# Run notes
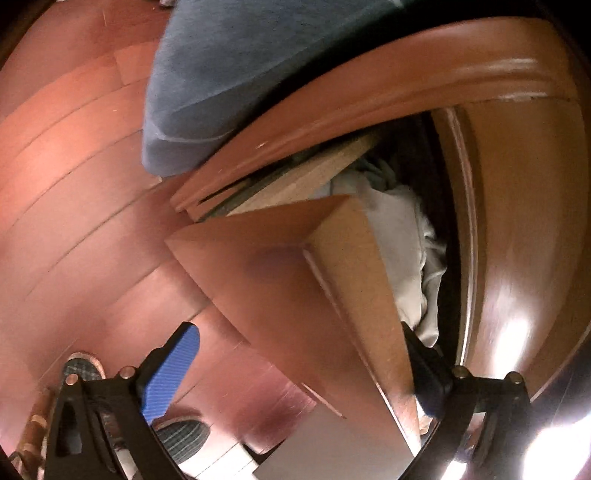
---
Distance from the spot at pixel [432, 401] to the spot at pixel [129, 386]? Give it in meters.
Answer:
~0.111 m
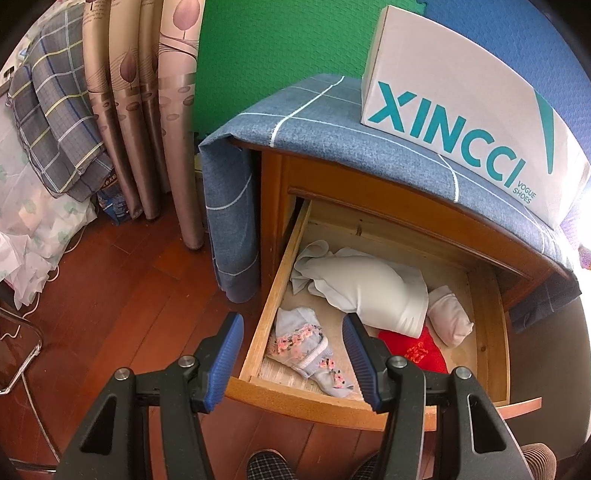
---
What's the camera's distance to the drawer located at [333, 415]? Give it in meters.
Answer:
~0.113 m
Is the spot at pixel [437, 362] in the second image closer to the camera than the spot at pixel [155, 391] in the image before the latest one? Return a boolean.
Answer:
false
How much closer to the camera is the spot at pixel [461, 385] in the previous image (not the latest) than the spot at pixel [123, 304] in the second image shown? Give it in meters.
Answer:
0.427 m
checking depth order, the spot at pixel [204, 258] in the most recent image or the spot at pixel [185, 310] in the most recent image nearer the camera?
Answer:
the spot at pixel [185, 310] in the most recent image
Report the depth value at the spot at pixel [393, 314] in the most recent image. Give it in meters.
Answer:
~0.222 m
